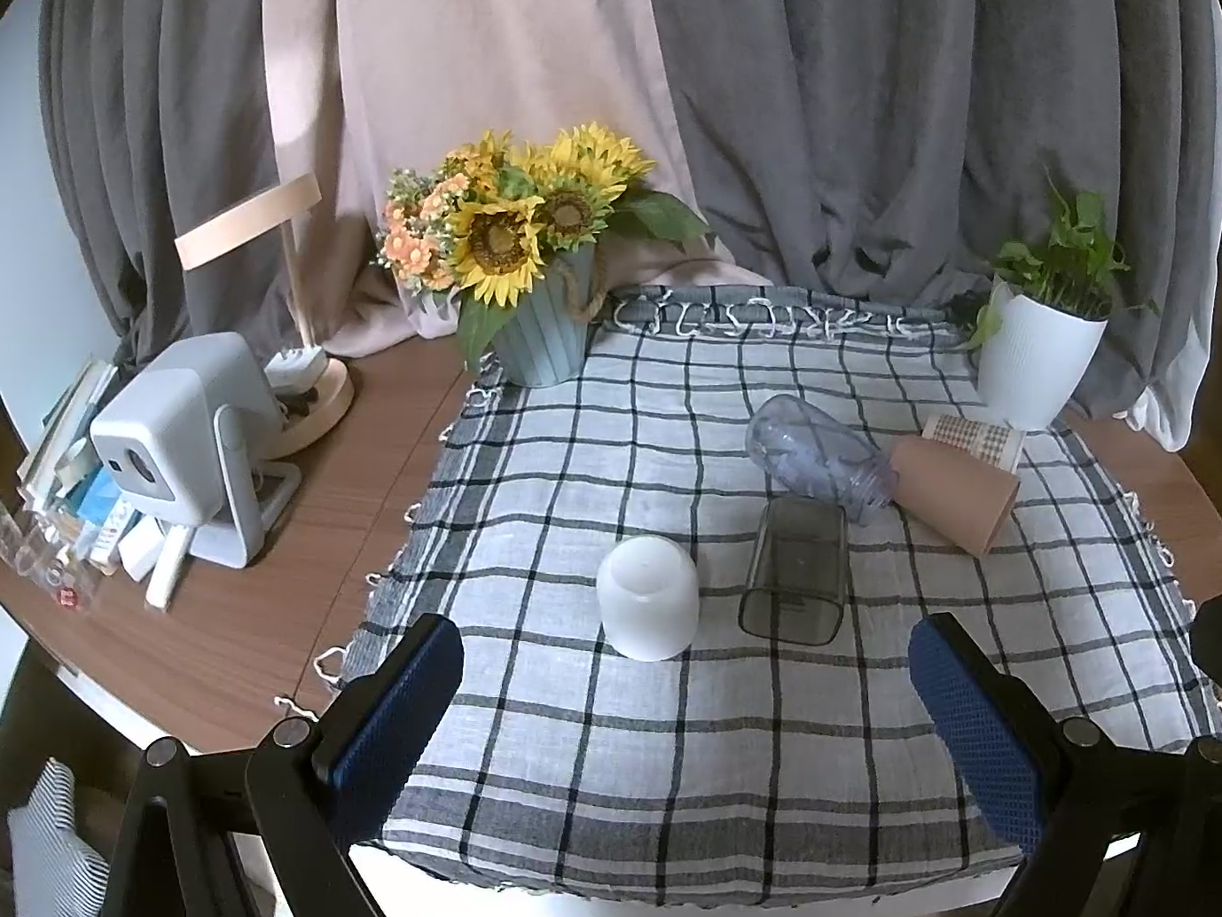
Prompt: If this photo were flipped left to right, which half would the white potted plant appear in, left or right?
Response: Left

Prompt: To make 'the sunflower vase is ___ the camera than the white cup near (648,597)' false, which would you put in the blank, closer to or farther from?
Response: Closer to

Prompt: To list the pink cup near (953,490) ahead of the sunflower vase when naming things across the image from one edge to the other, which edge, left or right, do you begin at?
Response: Right

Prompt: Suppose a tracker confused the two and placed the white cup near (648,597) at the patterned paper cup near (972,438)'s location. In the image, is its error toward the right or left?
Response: Right

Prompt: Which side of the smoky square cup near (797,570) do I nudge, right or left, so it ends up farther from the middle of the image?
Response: Left

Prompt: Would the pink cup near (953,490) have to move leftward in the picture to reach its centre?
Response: Yes

